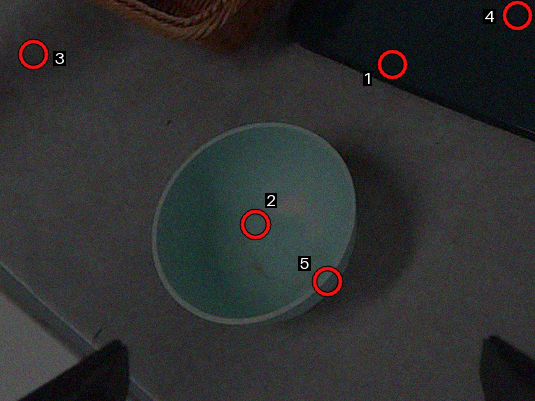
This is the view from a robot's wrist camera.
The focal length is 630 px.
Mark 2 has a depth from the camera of 40.9 centimetres.
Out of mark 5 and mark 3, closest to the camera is mark 5.
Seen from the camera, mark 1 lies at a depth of 41.6 centimetres.
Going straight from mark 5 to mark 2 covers 9.5 centimetres.
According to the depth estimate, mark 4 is 39.9 centimetres from the camera.
